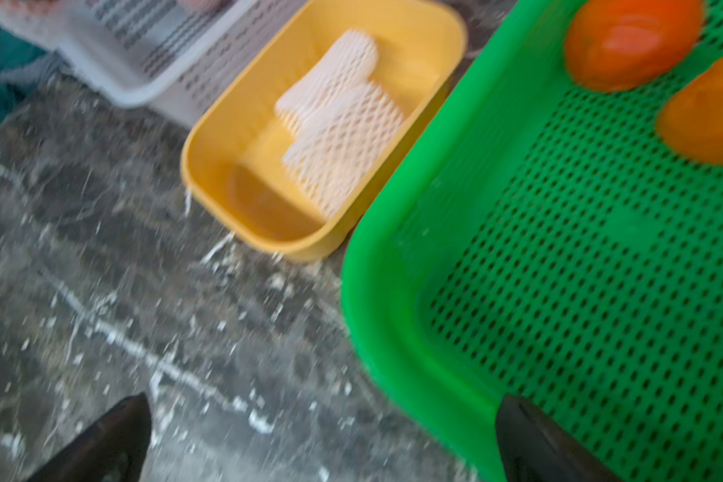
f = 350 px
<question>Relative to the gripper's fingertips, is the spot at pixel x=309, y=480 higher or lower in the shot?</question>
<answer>Lower</answer>
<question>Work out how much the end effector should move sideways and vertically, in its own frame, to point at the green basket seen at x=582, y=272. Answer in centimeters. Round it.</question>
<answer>Right by 18 cm; down by 6 cm</answer>
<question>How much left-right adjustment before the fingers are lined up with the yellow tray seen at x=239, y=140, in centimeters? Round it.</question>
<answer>Left by 8 cm</answer>
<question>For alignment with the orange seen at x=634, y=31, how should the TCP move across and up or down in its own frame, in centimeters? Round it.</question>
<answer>Right by 22 cm; up by 8 cm</answer>
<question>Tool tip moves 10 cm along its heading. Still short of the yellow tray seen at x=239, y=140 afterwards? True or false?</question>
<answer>True</answer>
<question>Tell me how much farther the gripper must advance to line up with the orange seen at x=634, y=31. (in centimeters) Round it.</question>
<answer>21 cm</answer>
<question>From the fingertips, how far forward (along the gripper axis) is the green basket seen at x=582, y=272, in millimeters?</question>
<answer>144 mm</answer>
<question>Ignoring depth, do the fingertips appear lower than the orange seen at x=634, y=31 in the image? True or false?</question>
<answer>True</answer>
